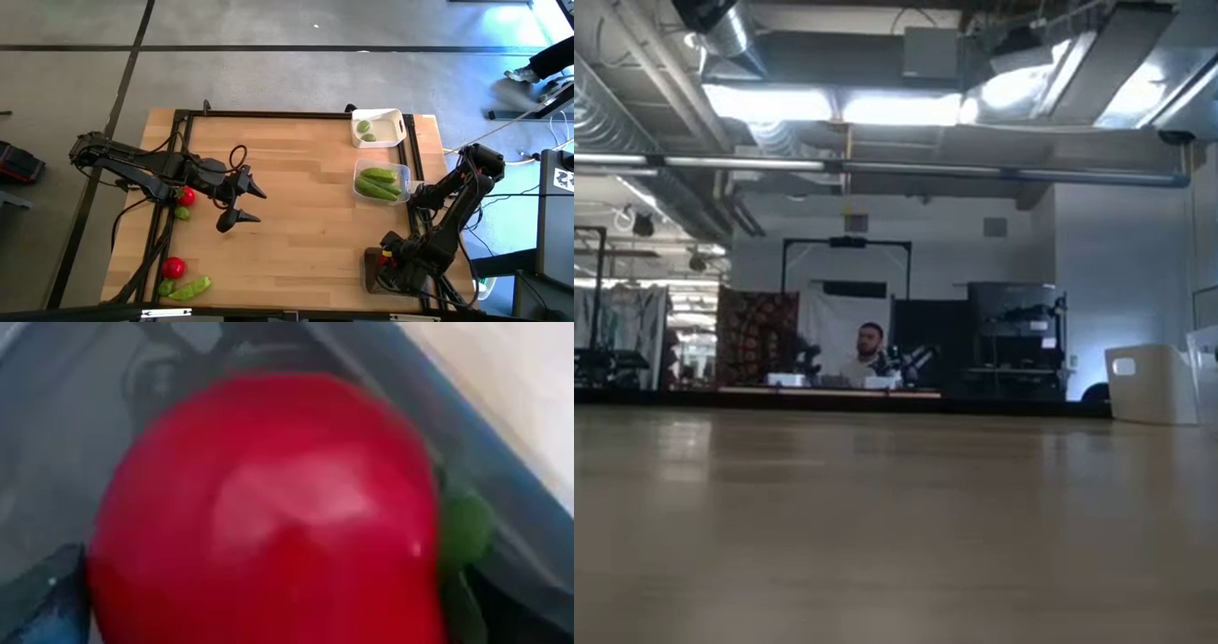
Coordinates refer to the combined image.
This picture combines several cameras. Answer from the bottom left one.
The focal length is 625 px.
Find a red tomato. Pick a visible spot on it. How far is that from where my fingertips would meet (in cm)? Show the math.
Where the fingertips would meet: at (295, 578), depth ≈ 10.9 cm
Red tomato: at (265, 568), depth ≈ 8.8 cm
Ahead = object depth − fingertip depth = 8.8 − 10.9 = -2.1 cm
Right of the fingertips ≈ -0.6 cm
Down from the fingertips ≈ -0.5 cm
Total distance = √(ahead² + right² + down²) = √((-2.1)² + (-0.6)² + (-0.5)²) = 2.2 cm
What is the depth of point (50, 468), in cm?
17.7
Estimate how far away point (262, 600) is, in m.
0.088
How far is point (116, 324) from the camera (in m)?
0.163
